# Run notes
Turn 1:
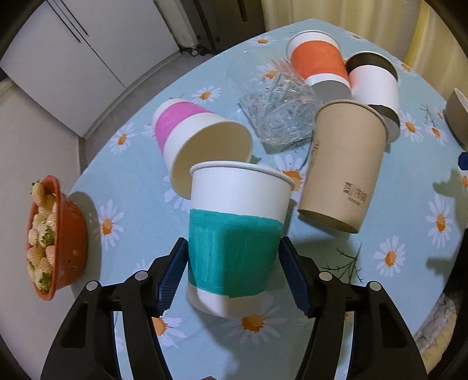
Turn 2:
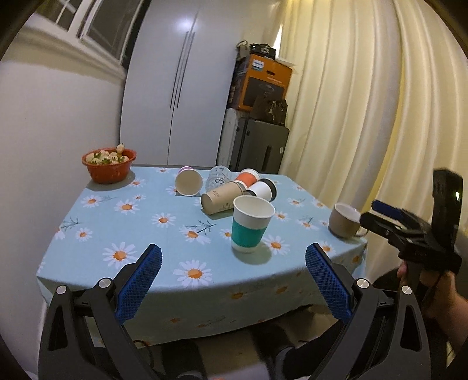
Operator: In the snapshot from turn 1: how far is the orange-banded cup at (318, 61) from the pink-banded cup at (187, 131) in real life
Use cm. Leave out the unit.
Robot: 15.5
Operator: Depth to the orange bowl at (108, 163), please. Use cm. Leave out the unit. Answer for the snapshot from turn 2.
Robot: 39.3
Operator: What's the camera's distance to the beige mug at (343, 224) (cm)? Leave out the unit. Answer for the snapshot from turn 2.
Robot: 40.9
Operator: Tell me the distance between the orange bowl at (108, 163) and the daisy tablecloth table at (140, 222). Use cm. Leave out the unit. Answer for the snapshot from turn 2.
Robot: 20.7
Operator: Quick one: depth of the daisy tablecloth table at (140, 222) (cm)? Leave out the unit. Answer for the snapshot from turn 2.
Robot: 33.8
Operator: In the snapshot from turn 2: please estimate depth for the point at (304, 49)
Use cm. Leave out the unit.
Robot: 115.4
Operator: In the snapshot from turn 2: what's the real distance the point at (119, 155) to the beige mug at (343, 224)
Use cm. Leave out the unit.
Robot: 70.2
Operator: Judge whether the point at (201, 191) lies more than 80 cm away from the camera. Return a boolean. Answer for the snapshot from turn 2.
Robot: False
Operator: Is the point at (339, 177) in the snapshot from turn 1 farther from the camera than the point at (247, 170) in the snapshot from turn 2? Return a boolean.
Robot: False
